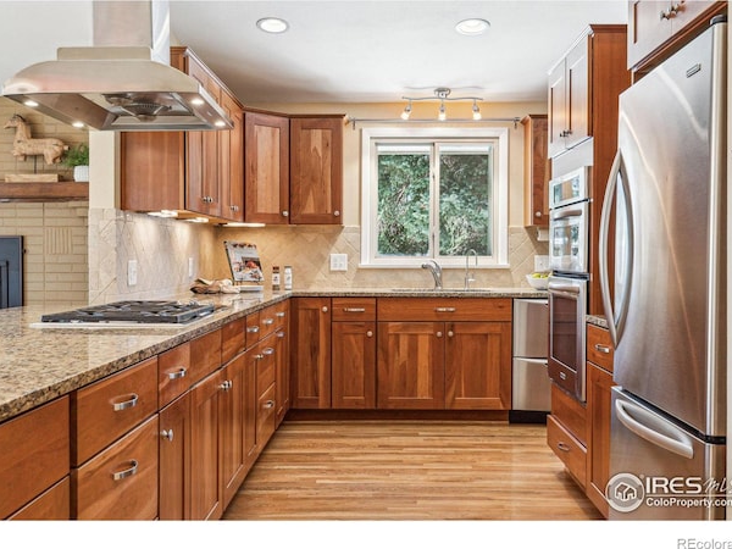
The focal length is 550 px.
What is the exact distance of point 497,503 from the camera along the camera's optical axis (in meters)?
2.52

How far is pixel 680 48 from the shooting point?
5.67 feet

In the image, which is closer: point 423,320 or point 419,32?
point 419,32

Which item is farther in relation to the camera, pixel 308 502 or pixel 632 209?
pixel 308 502

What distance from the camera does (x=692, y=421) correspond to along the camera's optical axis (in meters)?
1.42

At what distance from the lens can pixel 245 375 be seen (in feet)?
8.43

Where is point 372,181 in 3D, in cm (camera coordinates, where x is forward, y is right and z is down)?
(456, 6, -78)

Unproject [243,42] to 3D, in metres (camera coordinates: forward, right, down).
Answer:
(3.31, -0.74, -1.41)

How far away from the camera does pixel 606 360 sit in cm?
220

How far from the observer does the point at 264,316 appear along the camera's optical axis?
2971 mm

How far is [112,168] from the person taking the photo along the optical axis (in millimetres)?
2767

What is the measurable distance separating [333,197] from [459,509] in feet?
8.22

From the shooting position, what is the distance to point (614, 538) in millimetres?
538

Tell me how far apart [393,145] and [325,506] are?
304 cm

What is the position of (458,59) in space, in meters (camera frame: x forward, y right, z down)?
(3.58, 0.60, -1.41)

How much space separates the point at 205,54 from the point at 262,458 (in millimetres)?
2529

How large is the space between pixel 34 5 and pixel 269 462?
277 cm

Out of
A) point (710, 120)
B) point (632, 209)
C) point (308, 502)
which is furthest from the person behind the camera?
point (308, 502)

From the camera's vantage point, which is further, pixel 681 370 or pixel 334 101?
pixel 334 101

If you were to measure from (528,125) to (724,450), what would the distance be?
11.0ft

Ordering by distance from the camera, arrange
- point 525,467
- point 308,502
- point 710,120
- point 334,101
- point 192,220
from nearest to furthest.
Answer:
point 710,120, point 308,502, point 525,467, point 192,220, point 334,101

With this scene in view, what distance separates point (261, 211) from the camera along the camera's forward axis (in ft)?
13.2

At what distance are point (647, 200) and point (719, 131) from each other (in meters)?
0.36
